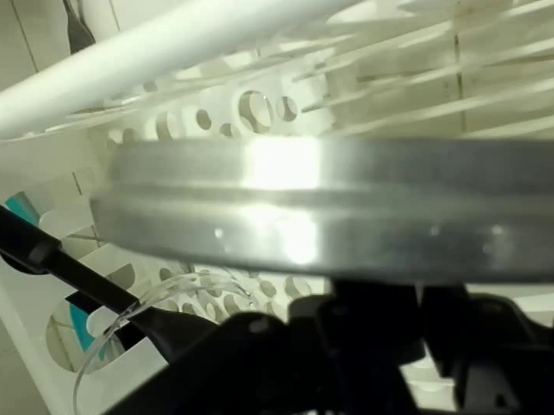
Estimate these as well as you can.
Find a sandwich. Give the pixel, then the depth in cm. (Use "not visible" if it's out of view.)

not visible

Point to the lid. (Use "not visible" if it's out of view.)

(405, 217)

